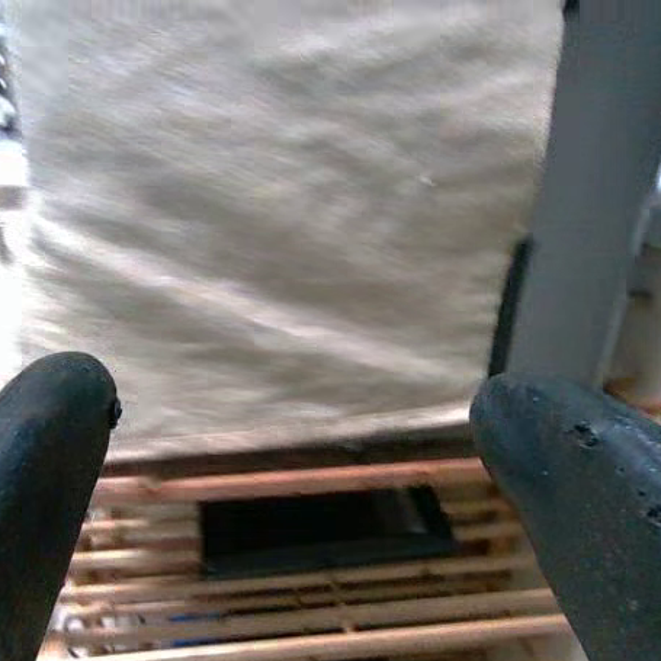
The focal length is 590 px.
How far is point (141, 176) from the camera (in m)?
0.328
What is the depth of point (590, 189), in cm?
35.8
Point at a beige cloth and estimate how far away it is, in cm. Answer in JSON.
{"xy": [285, 188], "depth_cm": 33.3}
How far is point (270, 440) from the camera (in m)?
0.400
